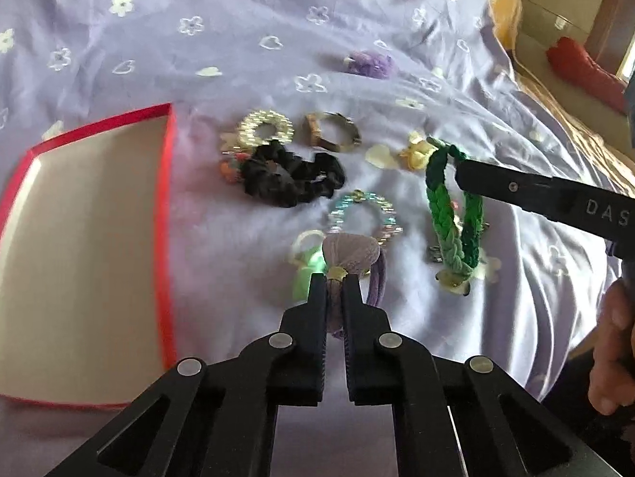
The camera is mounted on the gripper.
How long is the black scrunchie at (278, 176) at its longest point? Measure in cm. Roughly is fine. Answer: Approximately 8 cm.
